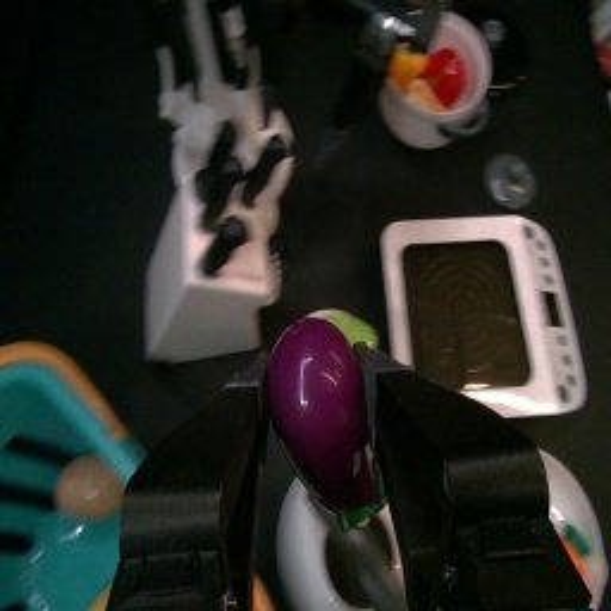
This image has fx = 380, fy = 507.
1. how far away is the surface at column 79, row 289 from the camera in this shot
39.0 cm
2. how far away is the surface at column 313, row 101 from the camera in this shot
44.3 cm
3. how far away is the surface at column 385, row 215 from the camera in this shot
40.3 cm
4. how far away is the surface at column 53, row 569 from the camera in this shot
32.7 cm
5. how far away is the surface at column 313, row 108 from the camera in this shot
44.0 cm
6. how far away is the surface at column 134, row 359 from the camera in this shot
37.2 cm
